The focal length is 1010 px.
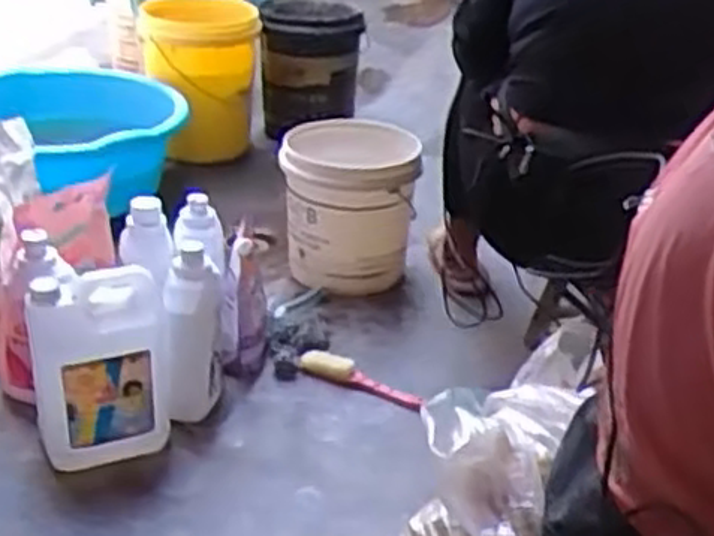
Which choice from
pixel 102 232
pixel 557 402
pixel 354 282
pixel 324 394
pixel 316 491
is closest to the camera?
pixel 557 402

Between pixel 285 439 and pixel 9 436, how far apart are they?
40.7 cm

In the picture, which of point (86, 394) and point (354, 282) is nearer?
point (86, 394)

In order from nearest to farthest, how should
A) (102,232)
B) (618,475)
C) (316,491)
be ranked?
1. (618,475)
2. (316,491)
3. (102,232)

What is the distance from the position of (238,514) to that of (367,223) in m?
0.708

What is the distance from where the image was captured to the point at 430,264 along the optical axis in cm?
224.8

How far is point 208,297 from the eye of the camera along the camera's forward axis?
59.54 inches

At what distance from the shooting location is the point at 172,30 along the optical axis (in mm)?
2807

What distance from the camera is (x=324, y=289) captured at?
79.02 inches

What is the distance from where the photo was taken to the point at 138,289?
4.579ft

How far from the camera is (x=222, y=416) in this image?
1549mm

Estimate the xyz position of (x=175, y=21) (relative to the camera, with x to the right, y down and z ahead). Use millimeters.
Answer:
(-500, -680, 2788)

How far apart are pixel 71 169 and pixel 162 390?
1.219 meters

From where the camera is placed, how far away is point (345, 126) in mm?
2112

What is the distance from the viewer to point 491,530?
1.111 m

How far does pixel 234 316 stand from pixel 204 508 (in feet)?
1.107

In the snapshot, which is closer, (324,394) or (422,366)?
(324,394)

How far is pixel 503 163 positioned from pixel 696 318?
83.5 cm

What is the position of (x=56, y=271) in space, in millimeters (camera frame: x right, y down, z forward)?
(-429, 5, 1441)

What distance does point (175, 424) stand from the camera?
1.535m

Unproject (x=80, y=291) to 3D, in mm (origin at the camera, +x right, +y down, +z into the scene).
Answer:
(-378, 32, 1379)

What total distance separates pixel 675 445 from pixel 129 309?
845 mm
